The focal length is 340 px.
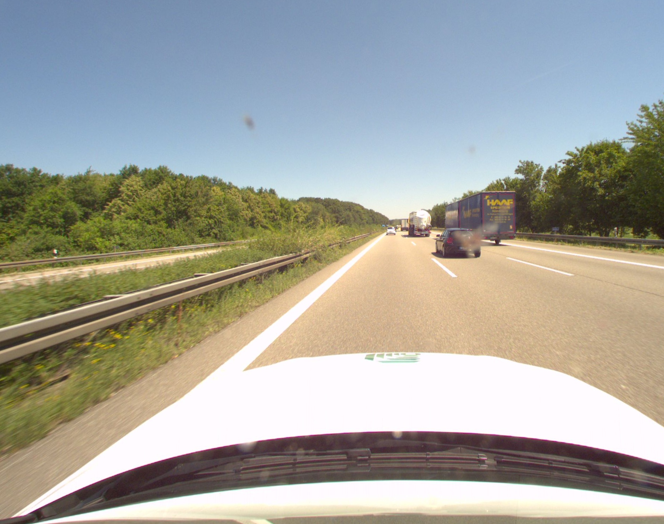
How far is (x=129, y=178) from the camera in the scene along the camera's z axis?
217 feet

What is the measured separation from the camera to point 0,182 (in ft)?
249

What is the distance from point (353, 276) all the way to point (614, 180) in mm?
26835

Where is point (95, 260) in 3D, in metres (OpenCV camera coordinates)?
(-19.13, -0.42, 32.45)

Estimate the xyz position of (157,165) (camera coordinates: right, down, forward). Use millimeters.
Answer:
(-30475, -17454, 66426)

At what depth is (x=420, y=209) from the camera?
152 feet

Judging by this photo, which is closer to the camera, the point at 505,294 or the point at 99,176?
the point at 505,294

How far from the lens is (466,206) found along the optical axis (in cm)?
2860

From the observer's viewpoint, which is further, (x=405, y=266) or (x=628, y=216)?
(x=628, y=216)

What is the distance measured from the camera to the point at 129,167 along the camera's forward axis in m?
66.6

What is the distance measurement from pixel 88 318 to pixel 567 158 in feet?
122

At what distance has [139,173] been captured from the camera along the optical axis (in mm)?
67496

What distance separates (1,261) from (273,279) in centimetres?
2561

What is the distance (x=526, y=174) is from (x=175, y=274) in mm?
44916

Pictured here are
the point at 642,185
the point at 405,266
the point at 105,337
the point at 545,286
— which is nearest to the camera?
the point at 105,337

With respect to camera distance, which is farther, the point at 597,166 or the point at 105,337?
the point at 597,166

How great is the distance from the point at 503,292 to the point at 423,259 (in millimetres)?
7837

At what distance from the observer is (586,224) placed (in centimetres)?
2797

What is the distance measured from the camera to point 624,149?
856 inches

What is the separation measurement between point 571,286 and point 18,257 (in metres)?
33.1

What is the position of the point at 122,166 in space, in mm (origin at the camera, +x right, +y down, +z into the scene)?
(-35899, -16881, 66010)

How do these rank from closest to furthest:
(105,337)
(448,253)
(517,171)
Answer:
(105,337), (448,253), (517,171)

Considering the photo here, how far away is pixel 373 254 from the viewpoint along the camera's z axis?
18705mm
